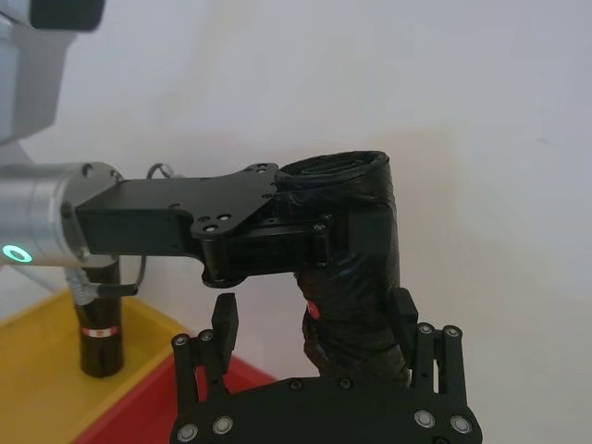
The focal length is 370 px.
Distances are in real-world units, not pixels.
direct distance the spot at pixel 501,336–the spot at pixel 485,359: 0.027 metres.
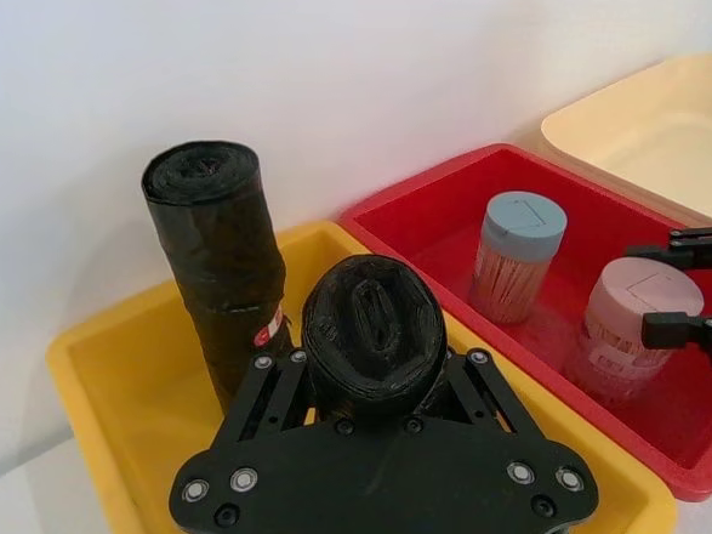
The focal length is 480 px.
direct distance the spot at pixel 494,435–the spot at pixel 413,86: 0.275 metres.
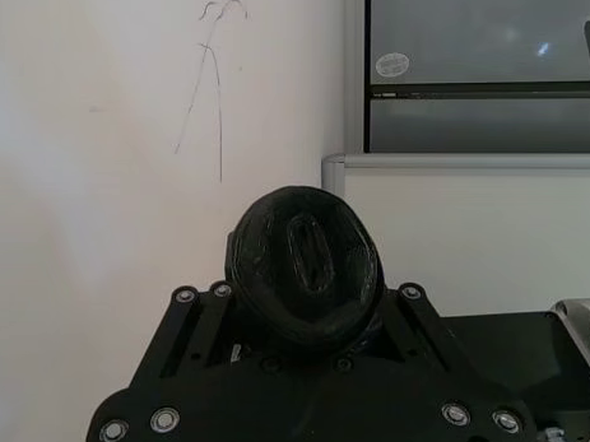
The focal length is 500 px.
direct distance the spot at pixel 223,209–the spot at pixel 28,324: 0.241 metres.
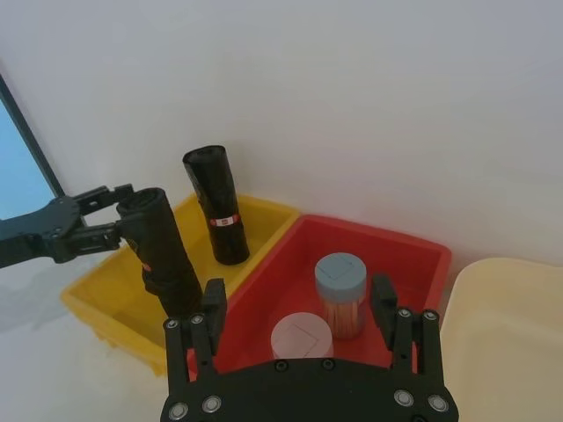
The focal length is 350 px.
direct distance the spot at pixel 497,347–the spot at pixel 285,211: 0.268 metres.
